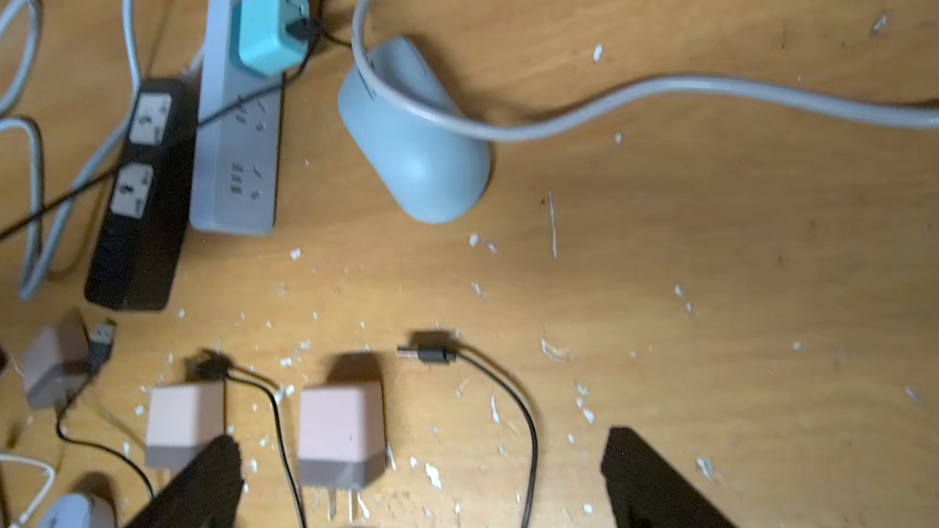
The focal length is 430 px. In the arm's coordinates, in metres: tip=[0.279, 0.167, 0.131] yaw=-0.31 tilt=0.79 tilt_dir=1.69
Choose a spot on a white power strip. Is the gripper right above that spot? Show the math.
White power strip: at (234, 188)
Where the gripper would land: (524, 385)
Error right in the picture ≈ -0.163 m
Error up in the picture ≈ 0.102 m
Picture right, in the arm's axes = (cos(yaw), sin(yaw)) = (cos(-0.31), sin(-0.31)) = (0.952, -0.305)
Picture up, in the arm's axes = (-sin(yaw), cos(yaw)) = (0.305, 0.952)
Move = error right * picture right + error up * picture up = -0.163 * (0.952, -0.305) + 0.102 * (0.305, 0.952) = (-0.124, 0.147) m
Goal = tip + move = (0.279, 0.167) + (-0.124, 0.147) = (0.155, 0.314) m
Length of the move = sqrt((-0.124)^2 + 0.147^2) = 0.192 m
Lined up (within 0.02 m)? 0.192 >= 0.02, so no
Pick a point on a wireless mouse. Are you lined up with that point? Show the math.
Wireless mouse: at (432, 164)
Where the gripper would land: (524, 385)
Error right in the picture ≈ -0.037 m
Error up in the picture ≈ 0.103 m
Picture right, in the arm's axes = (cos(yaw), sin(yaw)) = (cos(-0.31), sin(-0.31)) = (0.952, -0.305)
Picture up, in the arm's axes = (-sin(yaw), cos(yaw)) = (0.305, 0.952)
Move = error right * picture right + error up * picture up = -0.037 * (0.952, -0.305) + 0.103 * (0.305, 0.952) = (-0.004, 0.109) m
Goal = tip + move = (0.279, 0.167) + (-0.004, 0.109) = (0.275, 0.276) m
Length of the move = sqrt((-0.004)^2 + 0.109^2) = 0.109 m
Lined up (within 0.02 m)? 0.109 >= 0.02, so no
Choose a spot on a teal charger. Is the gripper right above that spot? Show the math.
Teal charger: at (272, 50)
Where the gripper would land: (524, 385)
Error right in the picture ≈ -0.126 m
Error up in the picture ≈ 0.172 m
Picture right, in the arm's axes = (cos(yaw), sin(yaw)) = (cos(-0.31), sin(-0.31)) = (0.952, -0.305)
Picture up, in the arm's axes = (-sin(yaw), cos(yaw)) = (0.305, 0.952)
Move = error right * picture right + error up * picture up = -0.126 * (0.952, -0.305) + 0.172 * (0.305, 0.952) = (-0.067, 0.202) m
Goal = tip + move = (0.279, 0.167) + (-0.067, 0.202) = (0.212, 0.369) m
Length of the move = sqrt((-0.067)^2 + 0.202^2) = 0.213 m
Lined up (within 0.02 m)? 0.213 >= 0.02, so no
